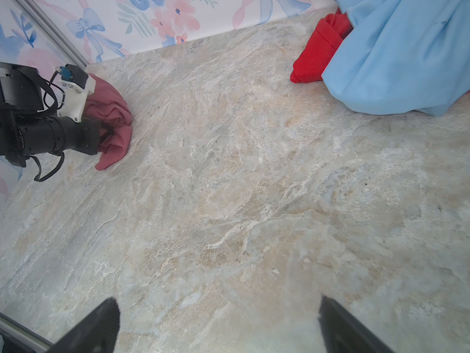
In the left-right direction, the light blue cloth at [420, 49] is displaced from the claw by 24 centimeters right.
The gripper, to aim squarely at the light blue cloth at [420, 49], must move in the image up.
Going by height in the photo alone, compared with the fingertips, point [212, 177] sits higher.
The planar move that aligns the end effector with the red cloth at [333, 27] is 19 centimeters right and 15 centimeters up.
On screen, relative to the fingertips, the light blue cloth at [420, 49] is higher.
